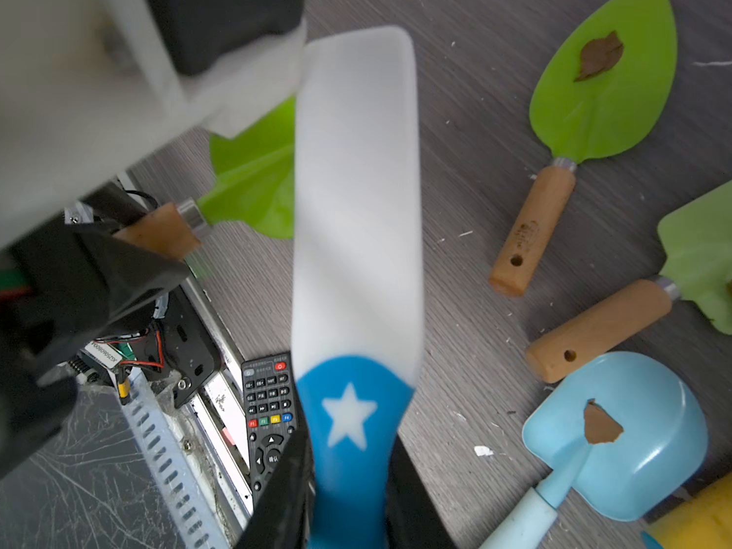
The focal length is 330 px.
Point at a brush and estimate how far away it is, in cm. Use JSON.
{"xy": [357, 189], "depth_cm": 8.2}
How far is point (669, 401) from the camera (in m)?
0.183
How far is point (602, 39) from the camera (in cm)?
20.9
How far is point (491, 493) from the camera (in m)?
0.218
